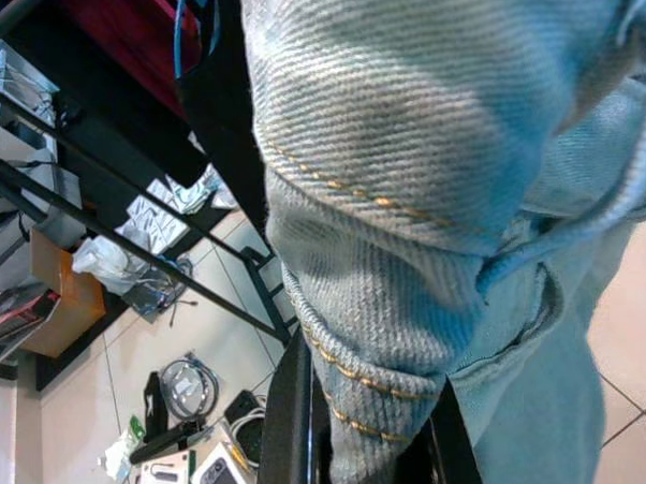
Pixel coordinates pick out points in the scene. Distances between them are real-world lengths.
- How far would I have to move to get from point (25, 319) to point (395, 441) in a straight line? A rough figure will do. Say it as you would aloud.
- one hundred fifty-three centimetres
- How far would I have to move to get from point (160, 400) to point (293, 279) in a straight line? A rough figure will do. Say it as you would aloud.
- one hundred twenty-eight centimetres
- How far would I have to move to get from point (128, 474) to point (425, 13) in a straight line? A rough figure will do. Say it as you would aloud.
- one hundred thirty-six centimetres
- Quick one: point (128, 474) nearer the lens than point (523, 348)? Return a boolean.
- false
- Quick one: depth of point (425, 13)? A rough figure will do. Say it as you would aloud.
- five centimetres
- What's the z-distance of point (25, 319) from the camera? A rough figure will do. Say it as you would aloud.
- one hundred twenty-nine centimetres
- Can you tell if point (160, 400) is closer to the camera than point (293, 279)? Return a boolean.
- false
